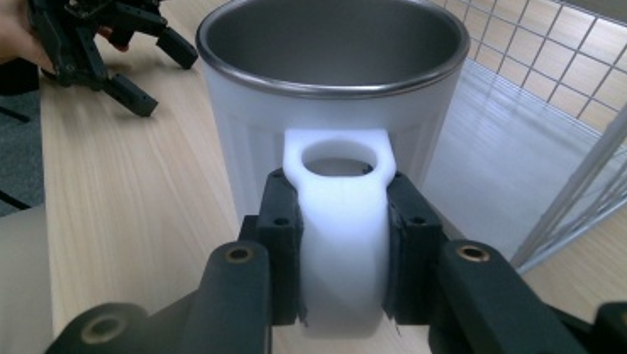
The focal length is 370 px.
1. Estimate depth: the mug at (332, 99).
About 9.3cm
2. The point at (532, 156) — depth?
About 26.1cm
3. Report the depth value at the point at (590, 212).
About 20.8cm
